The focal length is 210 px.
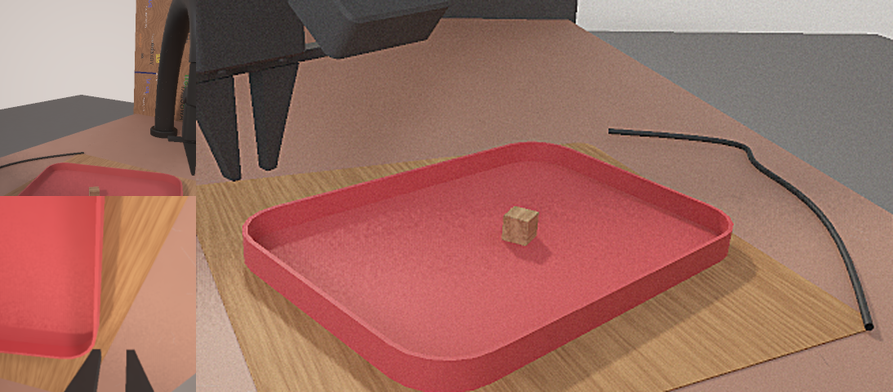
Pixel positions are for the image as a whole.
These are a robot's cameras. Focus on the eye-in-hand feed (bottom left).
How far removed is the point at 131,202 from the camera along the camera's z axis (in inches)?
6.79

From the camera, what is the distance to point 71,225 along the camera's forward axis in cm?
18.6

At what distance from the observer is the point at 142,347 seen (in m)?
0.24

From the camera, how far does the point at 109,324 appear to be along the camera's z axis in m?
0.23

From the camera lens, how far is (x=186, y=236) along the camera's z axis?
17.7cm

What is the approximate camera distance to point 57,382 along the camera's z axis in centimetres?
29.5

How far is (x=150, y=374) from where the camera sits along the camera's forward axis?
10.38 inches

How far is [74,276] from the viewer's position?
0.682ft
